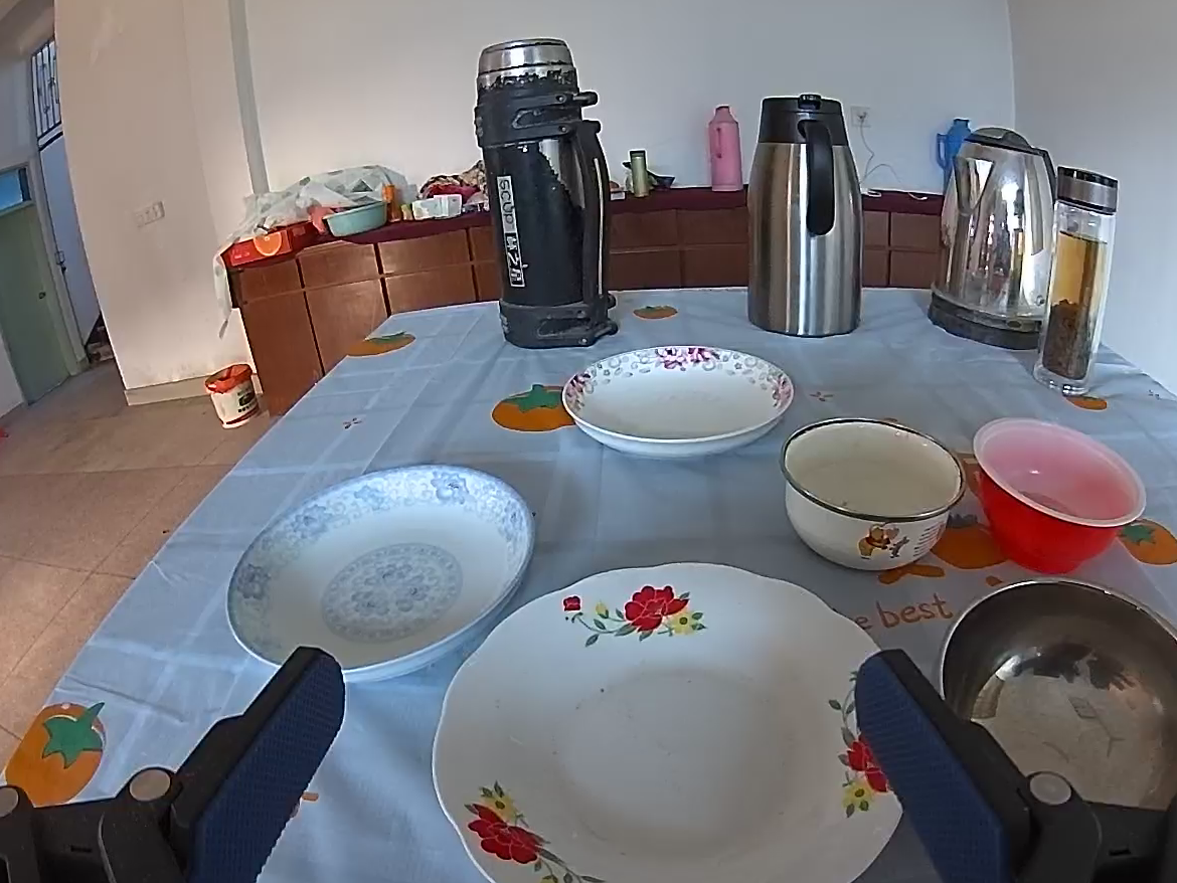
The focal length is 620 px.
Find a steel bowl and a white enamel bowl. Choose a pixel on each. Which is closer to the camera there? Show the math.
Steel bowl: at (1085, 687), depth ≈ 17.9 cm
White enamel bowl: at (672, 401), depth ≈ 51.3 cm
Compare the depths: 17.9 < 51.3
Closer to the camera: steel bowl
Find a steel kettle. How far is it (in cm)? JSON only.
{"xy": [806, 233], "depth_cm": 57.3}
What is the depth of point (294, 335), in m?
2.54
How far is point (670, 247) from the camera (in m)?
2.17
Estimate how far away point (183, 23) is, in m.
2.00
